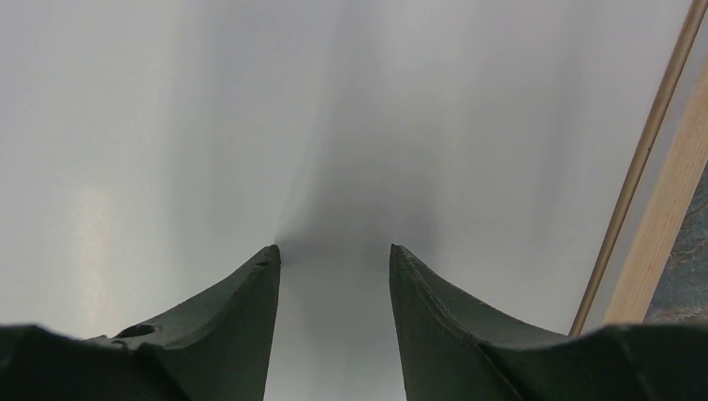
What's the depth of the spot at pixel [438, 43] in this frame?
Roughly 0.156 metres.
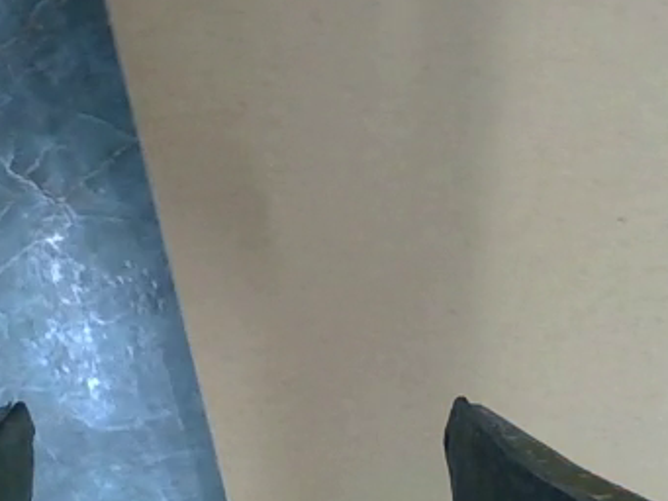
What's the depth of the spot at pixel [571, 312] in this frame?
Roughly 0.225 metres.
